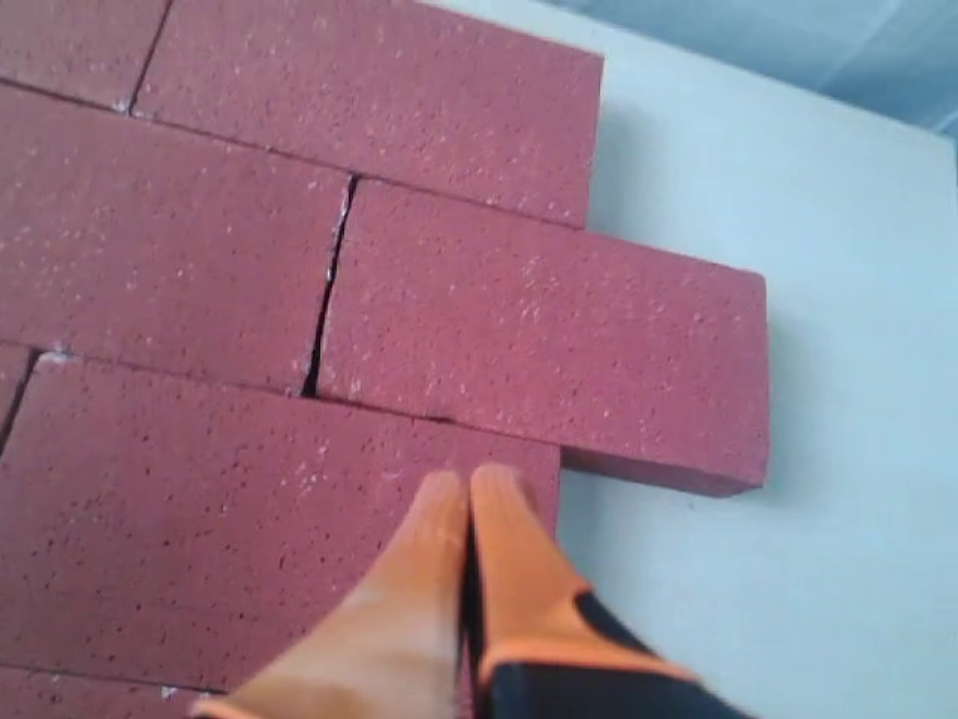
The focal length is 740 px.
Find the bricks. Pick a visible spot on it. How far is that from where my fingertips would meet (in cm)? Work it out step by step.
Where the fingertips would meet: at (473, 525), depth ≈ 12.0 cm
Bricks: at (524, 322), depth ≈ 37.4 cm
Ahead = object depth − fingertip depth = 37.4 − 12.0 = 25.4 cm
Right of the fingertips ≈ 2.5 cm
Down from the fingertips ≈ -3.5 cm
Total distance = √(ahead² + right² + down²) = √(25.4² + 2.5² + (-3.5)²) = 25.8 cm
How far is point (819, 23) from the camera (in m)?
0.532
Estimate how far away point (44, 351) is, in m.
0.319
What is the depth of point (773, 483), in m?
0.435
